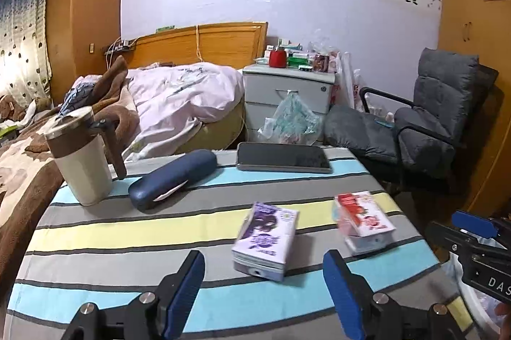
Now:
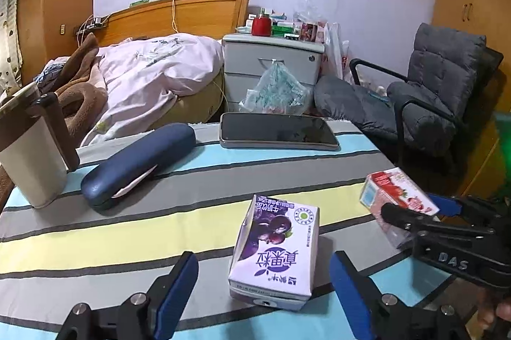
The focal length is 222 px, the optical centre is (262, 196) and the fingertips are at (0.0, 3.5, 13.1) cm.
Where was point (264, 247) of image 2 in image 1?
[257, 233]
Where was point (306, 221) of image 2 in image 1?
[288, 219]
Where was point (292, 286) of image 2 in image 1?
[272, 257]
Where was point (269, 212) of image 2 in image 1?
[263, 212]
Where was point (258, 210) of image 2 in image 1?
[256, 211]
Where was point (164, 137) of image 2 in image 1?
[192, 160]
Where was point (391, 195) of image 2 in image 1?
[349, 212]
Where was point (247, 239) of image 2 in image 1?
[247, 228]
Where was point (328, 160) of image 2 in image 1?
[320, 181]
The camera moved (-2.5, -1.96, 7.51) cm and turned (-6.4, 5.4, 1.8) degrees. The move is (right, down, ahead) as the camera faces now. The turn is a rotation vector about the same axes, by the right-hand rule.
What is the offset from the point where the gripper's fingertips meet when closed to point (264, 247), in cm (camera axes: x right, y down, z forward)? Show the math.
Match in image 1: (257, 233)
Lens distortion: small
With the camera's turn undone = (257, 233) rotated by (6.4, -5.4, -1.8) degrees = (237, 208)
Shift in y = 208 - 247 = -39 px
Pixels from centre = 208 - 196 = 12 px
Depth = (focal length * move down - pixels from centre * move ahead) / shift = (222 * (-1.96) - 12 * 7.51) / (-39) = (-435.12 - 90.12) / (-39) = -525.24 / (-39) = 13.5 cm
Right of the camera = (x - centre x) * depth / focal length = (264 - 262) * 13.5 / 222 = 0.1 cm
Down from the camera = (y - centre y) * depth / focal length = (247 - 196) * 13.5 / 222 = 3.1 cm
Offset = (right, down, depth) - fingertips = (0.1, 3.1, 13.5) - (0.0, 3.5, 13.1) = (0.1, -0.4, 0.4) cm
Would the fingertips close on that exact spot? maybe
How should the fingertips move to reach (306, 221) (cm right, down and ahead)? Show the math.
Match in image 1: (288, 219)
Lens distortion: small
With the camera's turn undone = (288, 219) rotated by (6.4, -5.4, -1.8) degrees = (267, 194)
Shift in x = 267 - 306 = -39 px
Pixels from centre = 267 - 262 = 5 px
Depth = (focal length * move right - pixels from centre * move ahead) / shift = (222 * (-2.5) - 5 * 7.51) / (-39) = (-555 - 37.55) / (-39) = -592.55 / (-39) = 15.2 cm
Right of the camera = (x - centre x) * depth / focal length = (306 - 262) * 15.2 / 222 = 3.0 cm
Down from the camera = (y - centre y) * depth / focal length = (221 - 196) * 15.2 / 222 = 1.7 cm
Offset = (right, down, depth) - fingertips = (3.0, 1.7, 15.2) - (0.0, 3.5, 13.1) = (3.0, -1.8, 2.1) cm
Would the fingertips close on that exact spot? no
